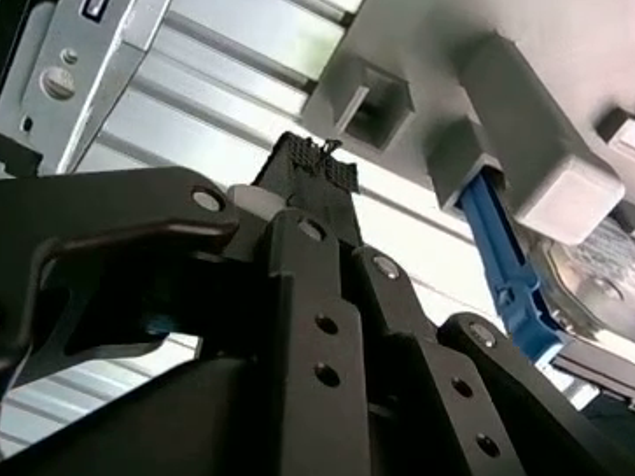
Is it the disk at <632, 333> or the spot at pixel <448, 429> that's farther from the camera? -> the disk at <632, 333>
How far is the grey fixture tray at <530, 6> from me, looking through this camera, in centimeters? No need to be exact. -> 34cm
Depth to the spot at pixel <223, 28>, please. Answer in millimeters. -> 348mm
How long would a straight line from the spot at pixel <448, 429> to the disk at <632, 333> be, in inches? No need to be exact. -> 8in
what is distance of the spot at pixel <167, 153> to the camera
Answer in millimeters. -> 386mm
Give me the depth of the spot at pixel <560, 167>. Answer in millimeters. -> 231mm
